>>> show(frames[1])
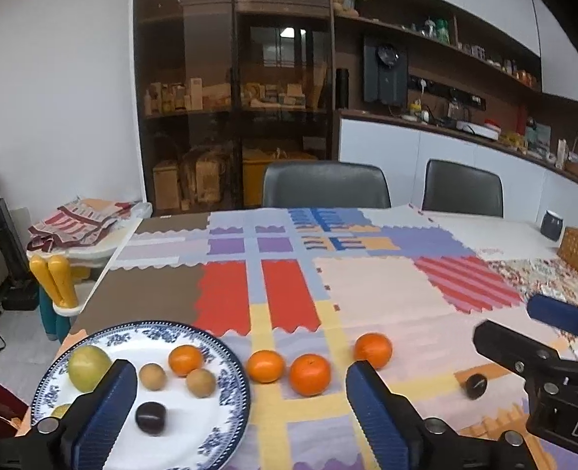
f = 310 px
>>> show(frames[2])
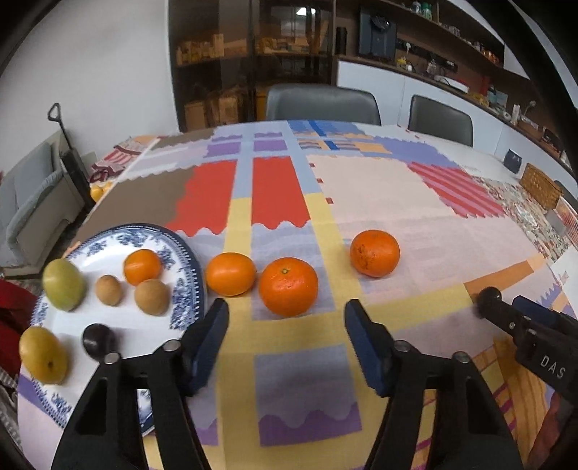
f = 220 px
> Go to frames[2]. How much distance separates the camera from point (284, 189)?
around 266 millimeters
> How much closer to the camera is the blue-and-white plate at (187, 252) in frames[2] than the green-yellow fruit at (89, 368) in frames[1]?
42 millimeters
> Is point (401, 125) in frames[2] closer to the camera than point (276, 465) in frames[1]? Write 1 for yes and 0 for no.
0
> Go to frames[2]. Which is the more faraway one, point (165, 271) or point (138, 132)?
point (138, 132)
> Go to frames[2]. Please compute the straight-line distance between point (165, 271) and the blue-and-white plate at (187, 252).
around 26 millimeters
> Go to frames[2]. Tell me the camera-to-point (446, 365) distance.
around 60 millimeters
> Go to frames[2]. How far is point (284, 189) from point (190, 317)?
around 187 millimeters
